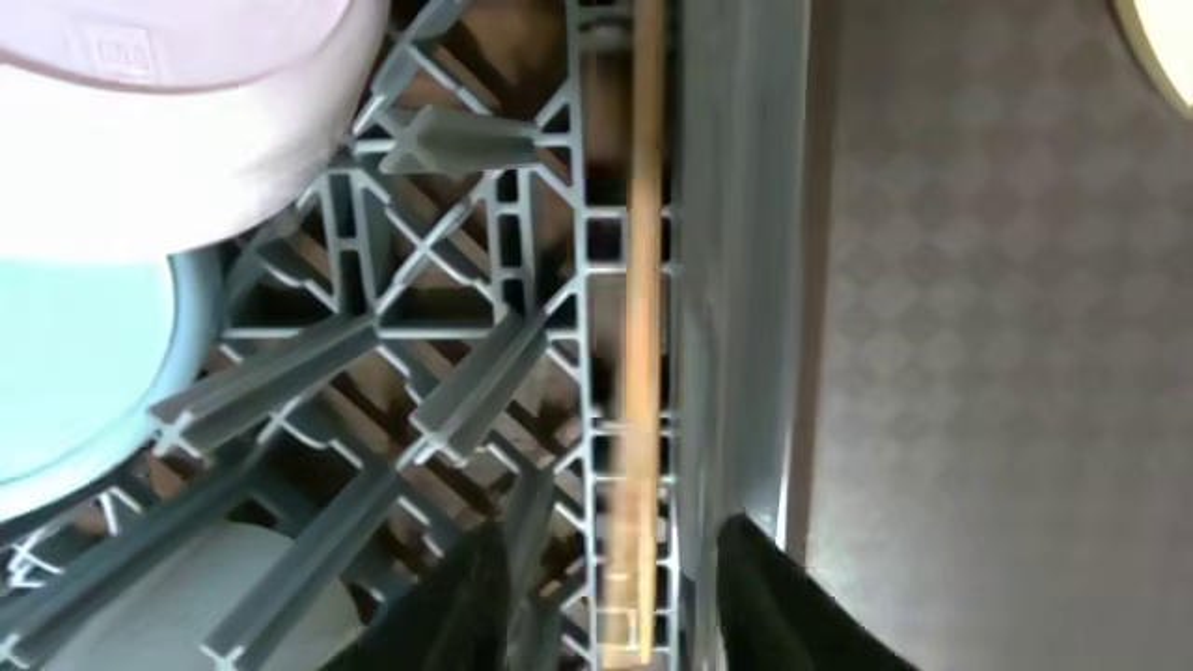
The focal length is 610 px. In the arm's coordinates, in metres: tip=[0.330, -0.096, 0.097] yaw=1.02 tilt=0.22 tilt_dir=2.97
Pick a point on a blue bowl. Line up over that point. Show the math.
Blue bowl: at (75, 375)
Where the gripper would land: (622, 373)
Error right in the picture ≈ -0.113 m
Error up in the picture ≈ 0.015 m
Picture right, in the arm's axes = (cos(yaw), sin(yaw)) = (cos(1.02), sin(1.02)) = (0.523, 0.852)
Picture up, in the arm's axes = (-sin(yaw), cos(yaw)) = (-0.852, 0.523)
Move = error right × picture right + error up × picture up = -0.113 × (0.523, 0.852) + 0.015 × (-0.852, 0.523) = (-0.072, -0.088) m
New position = tip + move = (0.330, -0.096) + (-0.072, -0.088) = (0.258, -0.184) m
Length of the move = √((-0.072)² + (-0.088)²) = 0.114 m
Lined up already (within 0.02 m)? 0.114 ≥ 0.02, so no
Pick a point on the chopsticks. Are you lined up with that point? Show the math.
Chopsticks: at (644, 336)
Where the gripper would land: (622, 373)
Error right in the picture ≈ 0.007 m
Error up in the picture ≈ 0.012 m
Picture right, in the arm's axes = (cos(yaw), sin(yaw)) = (cos(1.02), sin(1.02)) = (0.523, 0.852)
Picture up, in the arm's axes = (-sin(yaw), cos(yaw)) = (-0.852, 0.523)
Move = error right × picture right + error up × picture up = 0.007 × (0.523, 0.852) + 0.012 × (-0.852, 0.523) = (-0.007, 0.012) m
New position = tip + move = (0.330, -0.096) + (-0.007, 0.012) = (0.323, -0.084) m
Length of the move = √((-0.007)² + 0.012²) = 0.014 m
Lined up (within 0.02 m)? 0.014 < 0.02, so yes
